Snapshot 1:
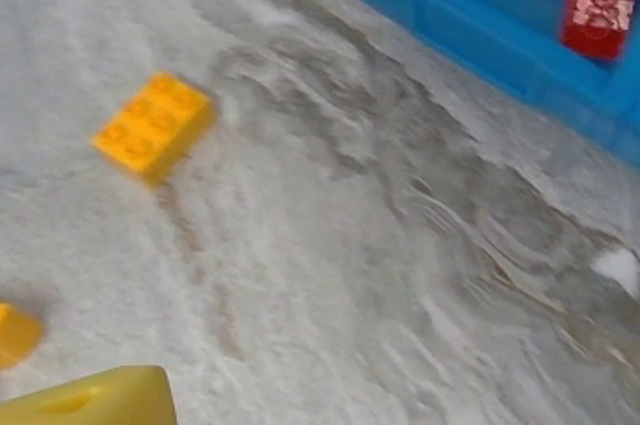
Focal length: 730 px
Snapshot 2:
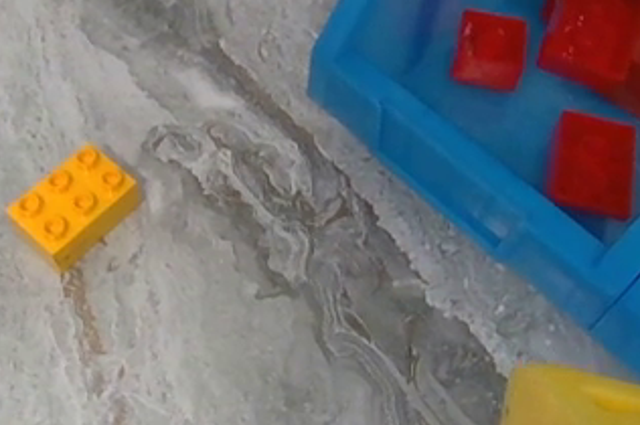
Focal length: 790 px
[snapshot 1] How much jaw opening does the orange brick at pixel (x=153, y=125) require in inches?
1.9
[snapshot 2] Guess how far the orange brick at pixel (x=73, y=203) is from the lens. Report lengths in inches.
13.0
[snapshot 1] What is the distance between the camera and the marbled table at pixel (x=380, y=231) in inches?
12.8
